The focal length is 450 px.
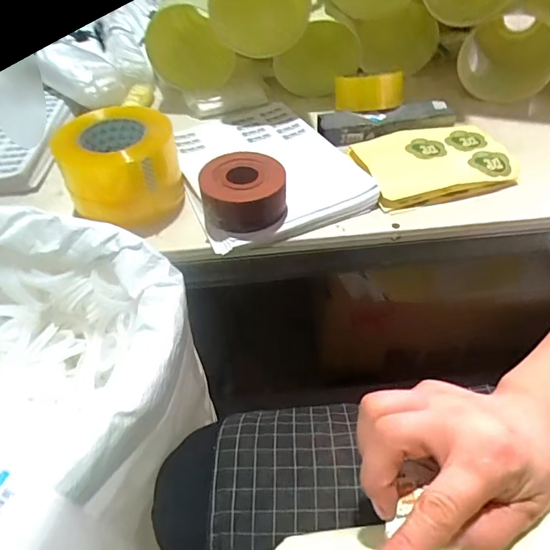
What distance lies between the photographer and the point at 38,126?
2.564 feet

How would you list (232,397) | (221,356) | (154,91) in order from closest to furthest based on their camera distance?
(154,91) < (232,397) < (221,356)

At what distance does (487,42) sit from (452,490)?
74.7cm

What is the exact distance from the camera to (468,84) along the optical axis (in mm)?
805

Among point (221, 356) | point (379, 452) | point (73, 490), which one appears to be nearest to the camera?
point (379, 452)

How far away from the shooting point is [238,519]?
324 mm

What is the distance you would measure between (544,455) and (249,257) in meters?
0.355

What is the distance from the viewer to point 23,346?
1.488ft

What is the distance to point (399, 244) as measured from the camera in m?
0.542

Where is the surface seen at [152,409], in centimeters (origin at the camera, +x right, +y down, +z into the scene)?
(-9.2, 10.1, 33.9)

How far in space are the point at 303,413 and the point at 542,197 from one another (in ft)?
1.549

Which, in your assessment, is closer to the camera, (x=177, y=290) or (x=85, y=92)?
(x=177, y=290)

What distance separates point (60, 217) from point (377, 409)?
352mm

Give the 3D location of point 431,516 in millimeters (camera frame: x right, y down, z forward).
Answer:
(76, 117, 218)

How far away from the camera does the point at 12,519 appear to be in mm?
273

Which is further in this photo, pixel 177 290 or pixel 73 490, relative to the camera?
pixel 177 290

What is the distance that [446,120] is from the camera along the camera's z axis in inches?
26.03

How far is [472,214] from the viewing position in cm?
59.4

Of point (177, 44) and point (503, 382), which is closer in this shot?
point (503, 382)

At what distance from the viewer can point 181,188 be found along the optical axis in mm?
581

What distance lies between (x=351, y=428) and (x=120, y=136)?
0.448m

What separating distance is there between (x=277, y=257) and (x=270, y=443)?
9.33 inches

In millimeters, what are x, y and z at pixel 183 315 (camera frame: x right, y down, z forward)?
(-78, 35, 382)
